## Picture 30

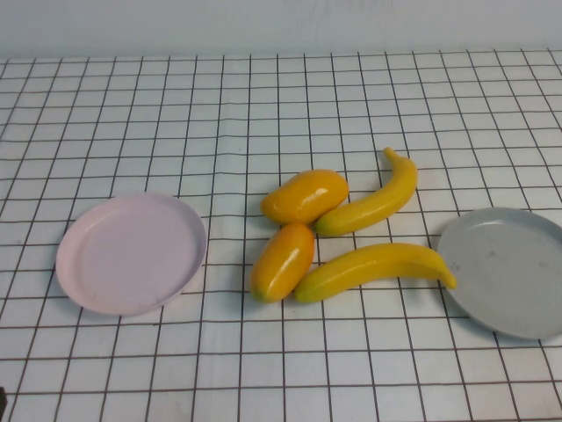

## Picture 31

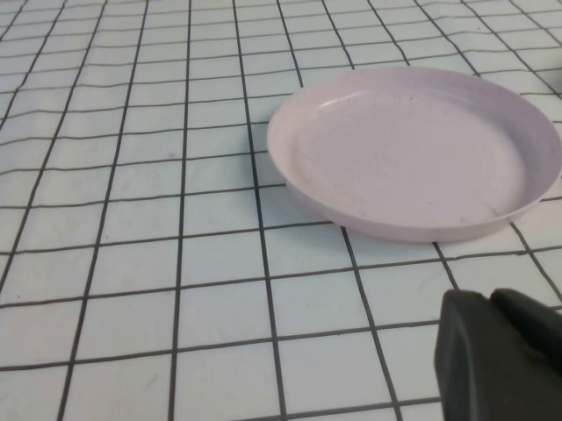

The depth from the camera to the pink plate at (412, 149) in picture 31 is 37 cm.
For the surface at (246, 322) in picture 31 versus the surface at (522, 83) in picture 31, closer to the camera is the surface at (246, 322) in picture 31.
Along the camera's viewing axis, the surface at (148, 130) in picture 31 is 41 cm out.
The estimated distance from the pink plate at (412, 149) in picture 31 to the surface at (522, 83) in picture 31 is 14 cm.
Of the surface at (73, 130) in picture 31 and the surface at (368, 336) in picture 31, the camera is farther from the surface at (73, 130) in picture 31.
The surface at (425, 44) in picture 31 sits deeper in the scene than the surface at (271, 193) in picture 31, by 15 cm.
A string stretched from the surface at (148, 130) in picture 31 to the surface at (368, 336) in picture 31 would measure 25 cm.
